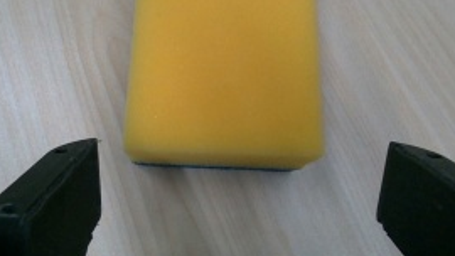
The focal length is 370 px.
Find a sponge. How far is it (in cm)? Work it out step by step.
Location: (224, 96)
Opposite edges: (132, 49), (317, 49)
Size in pixels = 317 - 132 = 185 px
Real size: about 6.8 cm
Distance from the camera = focal length * real size / size in pixels = 370 * 6.8 / 185 = 13.6 cm
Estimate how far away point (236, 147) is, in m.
0.125
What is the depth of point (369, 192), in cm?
16.0
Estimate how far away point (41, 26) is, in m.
0.166
